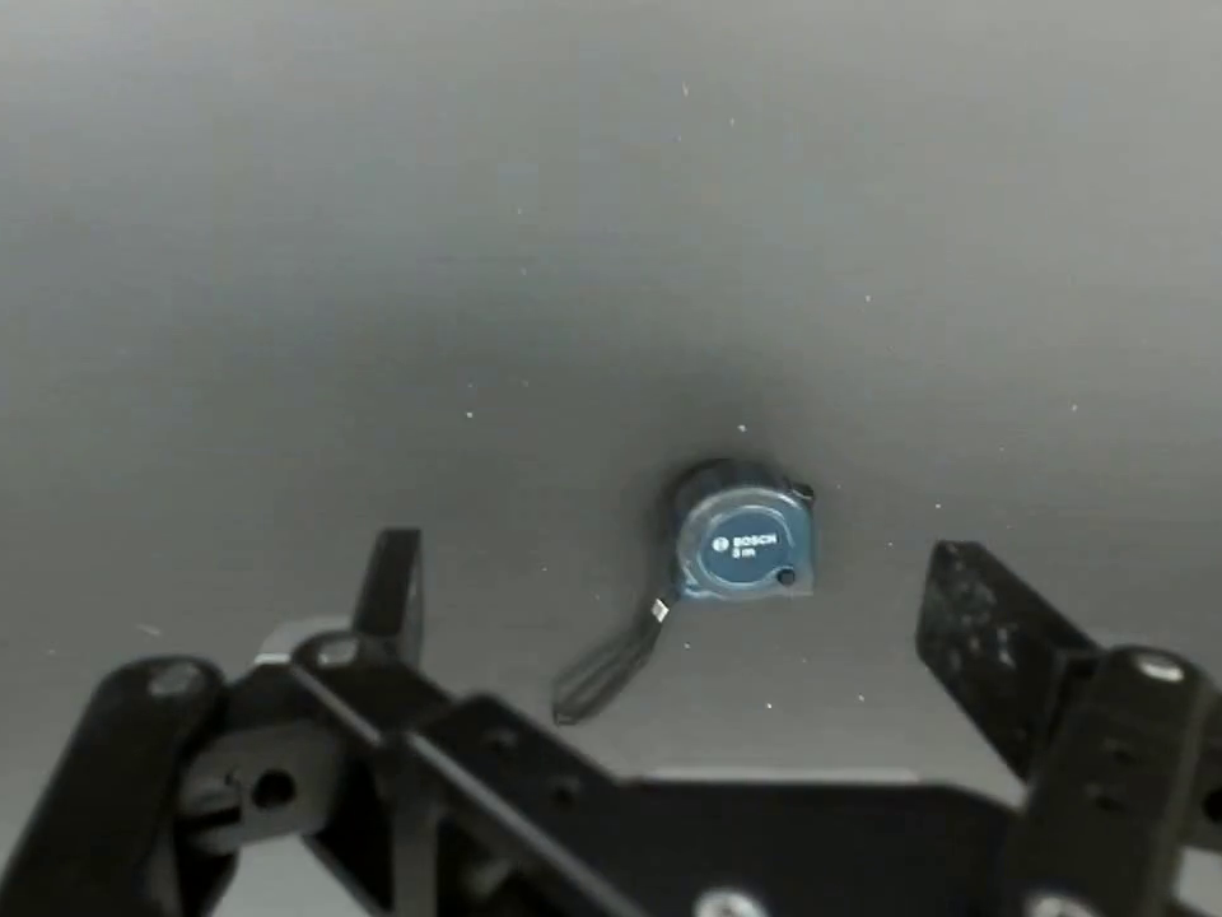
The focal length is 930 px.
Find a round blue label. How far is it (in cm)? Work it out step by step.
Location: (749, 543)
Opposite edges: (710, 572), (783, 525)
Apparent span = √((783 - 710)² + (572 - 525)²) = 87 px
Physical span ≈ 3.7 cm
Distance = focal length · physical span / apparent span = 930 · 3.7 / 87 = 39.6 cm
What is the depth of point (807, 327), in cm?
40.0
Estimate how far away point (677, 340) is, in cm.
40.3
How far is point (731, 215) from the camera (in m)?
0.384
